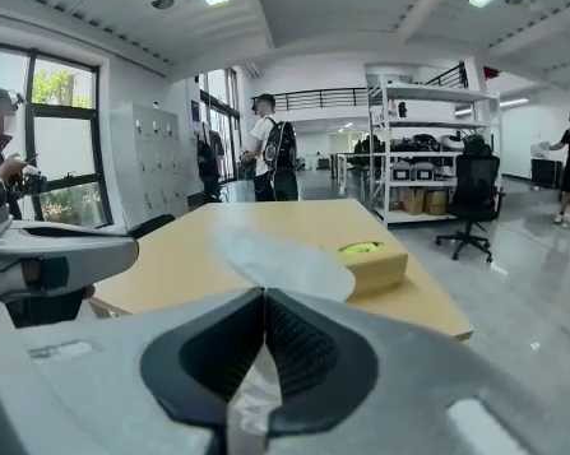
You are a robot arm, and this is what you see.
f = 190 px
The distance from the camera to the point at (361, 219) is 0.833m.
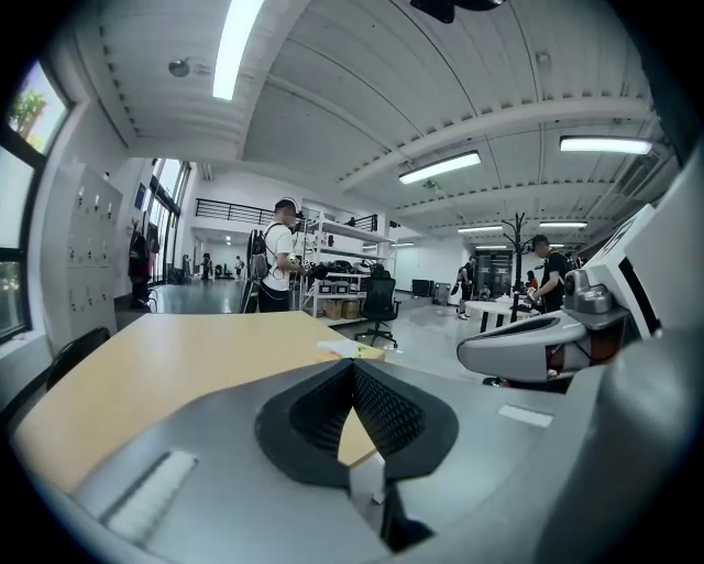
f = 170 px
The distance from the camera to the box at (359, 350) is 0.396m.
